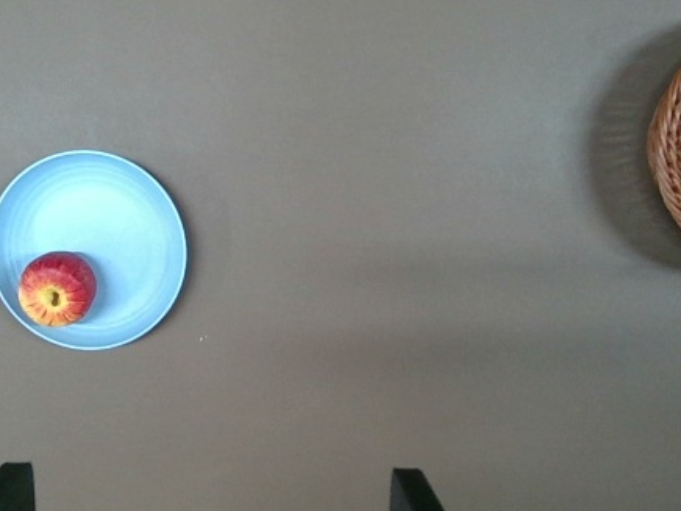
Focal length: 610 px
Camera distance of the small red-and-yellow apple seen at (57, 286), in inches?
22.3 in
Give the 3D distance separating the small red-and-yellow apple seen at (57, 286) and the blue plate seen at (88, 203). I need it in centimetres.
9.5 cm
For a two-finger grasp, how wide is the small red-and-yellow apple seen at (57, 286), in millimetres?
70 mm
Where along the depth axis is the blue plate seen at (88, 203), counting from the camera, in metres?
0.611 m
